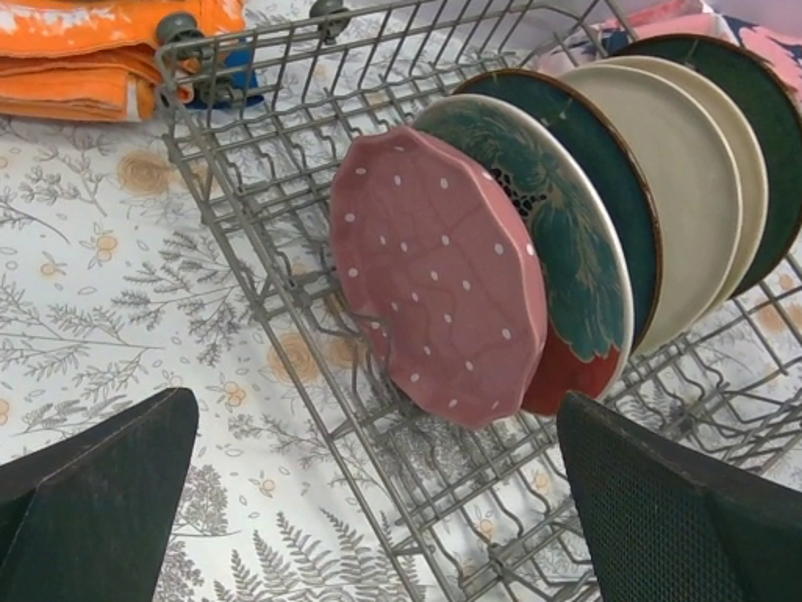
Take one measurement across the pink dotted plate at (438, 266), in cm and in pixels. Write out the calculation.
True size ~ 18.1 cm
Edges: (392, 130), (489, 421)
Apparent size = sqrt((489 - 392)**2 + (421 - 130)**2) = 307 px
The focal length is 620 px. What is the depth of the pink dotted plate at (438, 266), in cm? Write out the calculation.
Depth = focal length * true size / apparent size = 620 * 18.1 / 307 = 36.6 cm
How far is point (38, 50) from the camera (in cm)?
39.3
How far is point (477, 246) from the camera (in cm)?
33.2
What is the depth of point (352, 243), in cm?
44.5
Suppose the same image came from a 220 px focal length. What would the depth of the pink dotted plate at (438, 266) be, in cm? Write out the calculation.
Depth = focal length * true size / apparent size = 220 * 18.1 / 307 = 13.0 cm
